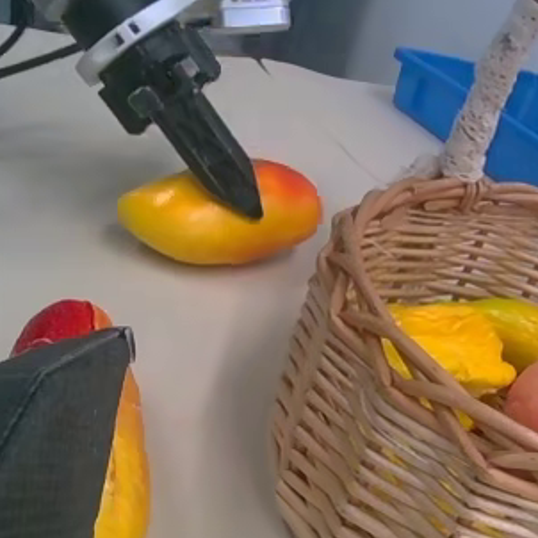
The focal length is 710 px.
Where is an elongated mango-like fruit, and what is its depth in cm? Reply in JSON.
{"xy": [173, 216], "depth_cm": 36.2}
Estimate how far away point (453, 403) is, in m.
0.194
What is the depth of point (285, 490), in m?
0.256
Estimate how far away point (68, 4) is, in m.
0.338
